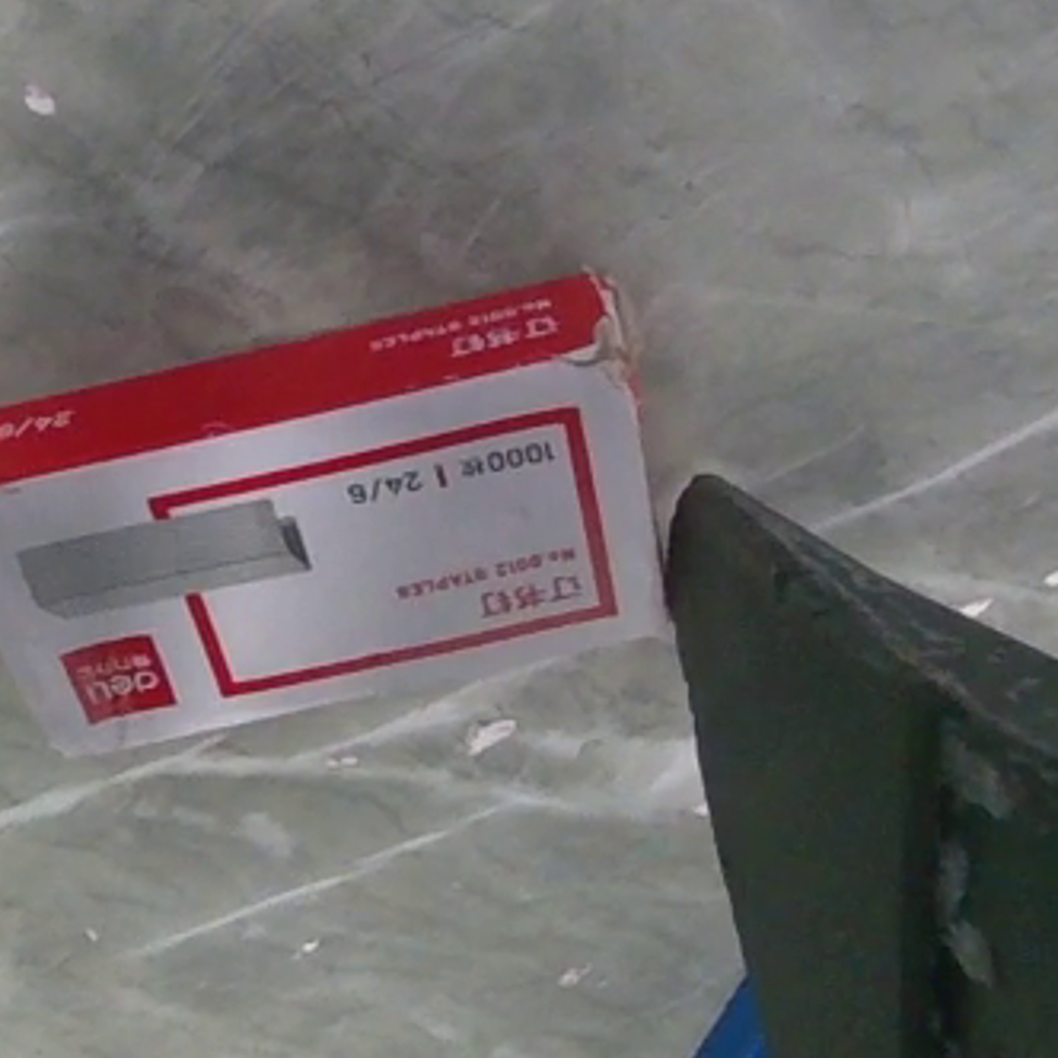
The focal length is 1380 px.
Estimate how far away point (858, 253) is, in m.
0.14
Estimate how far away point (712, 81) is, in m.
0.13
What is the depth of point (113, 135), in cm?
13.4
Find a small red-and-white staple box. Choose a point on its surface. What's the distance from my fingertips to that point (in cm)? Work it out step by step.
Where the fingertips would meet: pixel (293, 496), depth ~ 14.9 cm
Small red-and-white staple box: pixel (329, 517), depth ~ 13.5 cm
Ahead = object depth - fingertip depth = 13.5 - 14.9 = -1.4 cm
Right of the fingertips ~ 0.4 cm
Down from the fingertips ~ 0.0 cm
Distance = sqrt(ahead**2 + right**2 + down**2) = sqrt((-1.4)**2 + 0.4**2 + 0.0**2) = 1.5 cm
